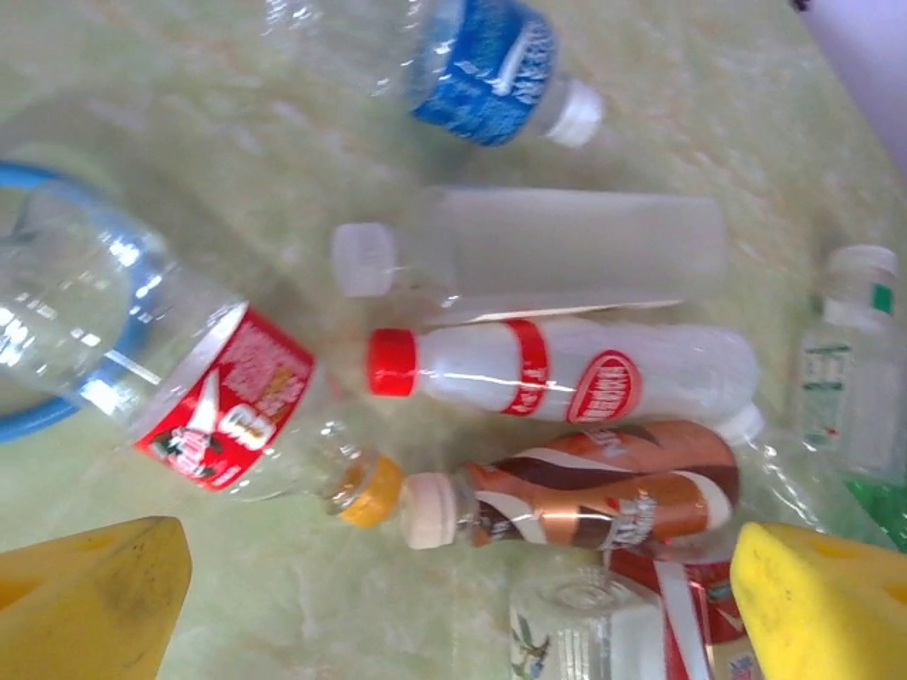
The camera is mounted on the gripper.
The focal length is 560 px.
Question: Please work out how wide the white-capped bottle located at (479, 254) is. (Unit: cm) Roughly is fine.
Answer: About 6 cm across.

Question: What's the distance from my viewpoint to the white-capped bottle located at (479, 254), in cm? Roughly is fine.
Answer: The camera is 23 cm from the white-capped bottle located at (479, 254).

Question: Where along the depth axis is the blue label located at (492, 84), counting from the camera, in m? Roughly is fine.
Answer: Around 0.24 m.

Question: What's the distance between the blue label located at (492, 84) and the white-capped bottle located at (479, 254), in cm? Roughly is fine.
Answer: It's about 7 cm.

